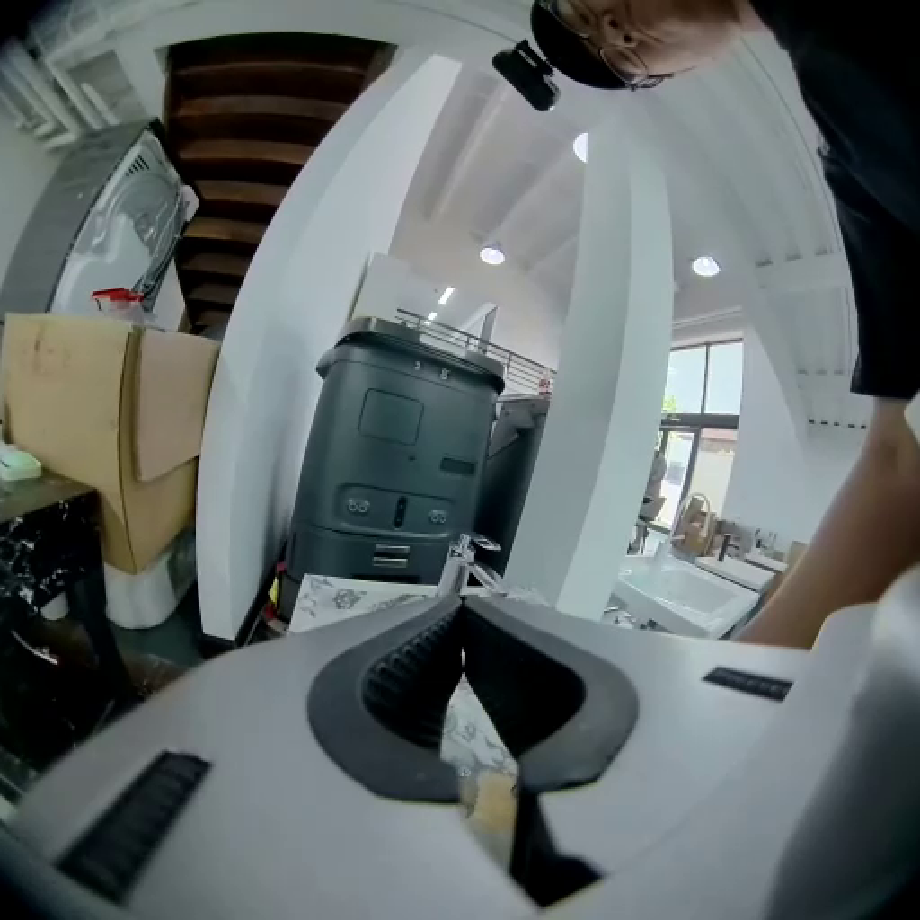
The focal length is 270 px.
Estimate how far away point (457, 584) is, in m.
0.398
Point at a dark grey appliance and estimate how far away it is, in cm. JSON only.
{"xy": [401, 426], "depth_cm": 70.6}
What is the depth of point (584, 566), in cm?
59.6
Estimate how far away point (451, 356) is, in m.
0.695
